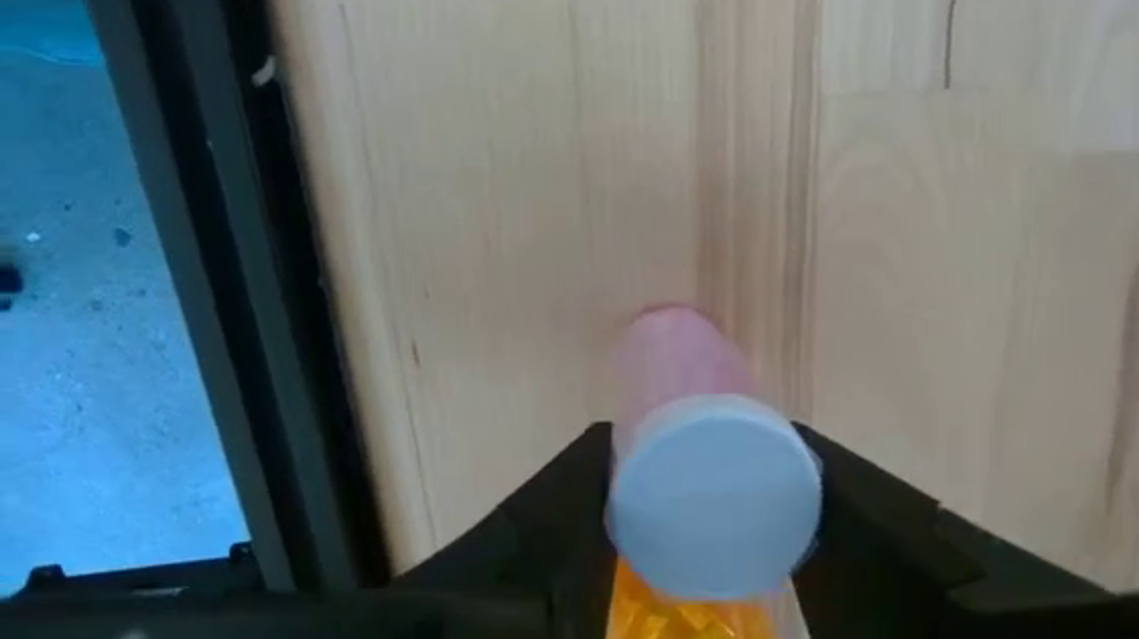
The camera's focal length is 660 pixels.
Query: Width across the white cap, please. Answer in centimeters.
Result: That'd be about 2.6 cm.
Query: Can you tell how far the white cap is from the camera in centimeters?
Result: Approximately 8.0 cm.
